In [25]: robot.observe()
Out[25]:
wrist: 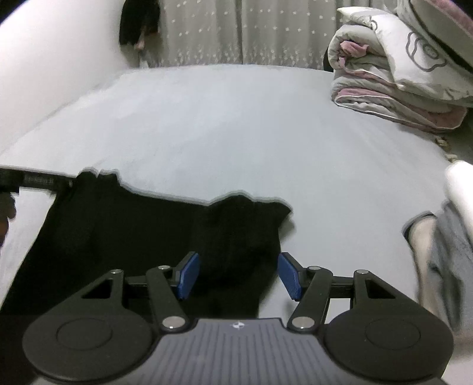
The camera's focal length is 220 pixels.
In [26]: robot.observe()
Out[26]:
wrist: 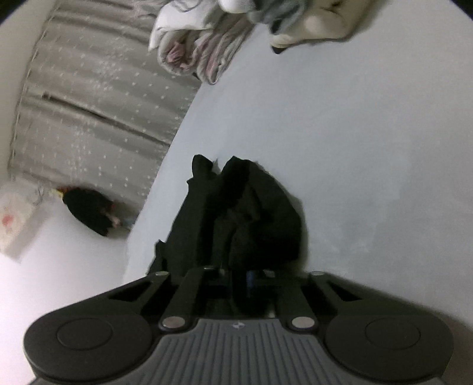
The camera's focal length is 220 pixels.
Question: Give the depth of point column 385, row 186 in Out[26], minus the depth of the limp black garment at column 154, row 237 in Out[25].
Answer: -16.4 cm

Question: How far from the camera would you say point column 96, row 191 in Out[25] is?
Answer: 30.8 cm

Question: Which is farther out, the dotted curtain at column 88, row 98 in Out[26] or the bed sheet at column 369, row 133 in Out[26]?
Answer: the dotted curtain

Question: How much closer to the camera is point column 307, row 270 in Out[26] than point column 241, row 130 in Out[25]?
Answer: 32.6 cm

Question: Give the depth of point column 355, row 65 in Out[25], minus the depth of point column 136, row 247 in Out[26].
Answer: -49.3 cm

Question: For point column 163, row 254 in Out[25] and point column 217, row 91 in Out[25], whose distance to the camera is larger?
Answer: point column 217, row 91 in Out[25]

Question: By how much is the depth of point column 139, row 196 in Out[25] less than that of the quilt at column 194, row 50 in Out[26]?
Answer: 34.5 cm

